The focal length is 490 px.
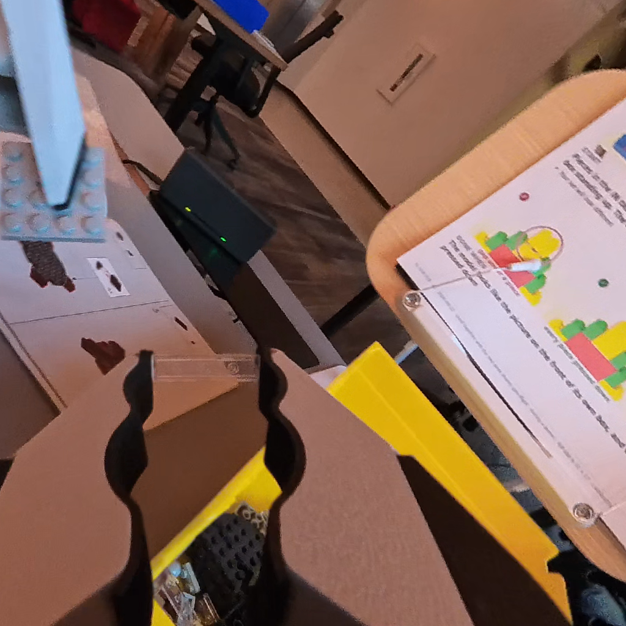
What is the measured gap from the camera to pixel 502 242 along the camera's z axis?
0.435 meters

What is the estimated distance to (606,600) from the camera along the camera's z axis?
1.622 metres

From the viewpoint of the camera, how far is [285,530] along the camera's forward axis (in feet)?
0.244

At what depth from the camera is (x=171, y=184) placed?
0.550 m

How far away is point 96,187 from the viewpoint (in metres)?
0.157

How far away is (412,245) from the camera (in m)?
0.448

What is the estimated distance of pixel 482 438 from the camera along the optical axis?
3420 mm

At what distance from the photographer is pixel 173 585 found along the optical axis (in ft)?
0.739
